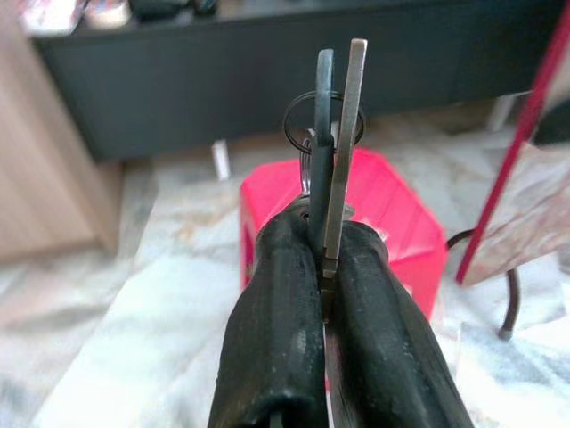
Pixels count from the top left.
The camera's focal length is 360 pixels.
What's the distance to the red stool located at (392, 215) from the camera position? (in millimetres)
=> ~536 millimeters
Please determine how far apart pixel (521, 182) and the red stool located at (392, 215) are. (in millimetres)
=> ~187 millimeters
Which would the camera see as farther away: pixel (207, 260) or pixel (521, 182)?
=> Pixel (207, 260)
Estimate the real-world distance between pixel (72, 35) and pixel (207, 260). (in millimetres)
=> ~621 millimeters
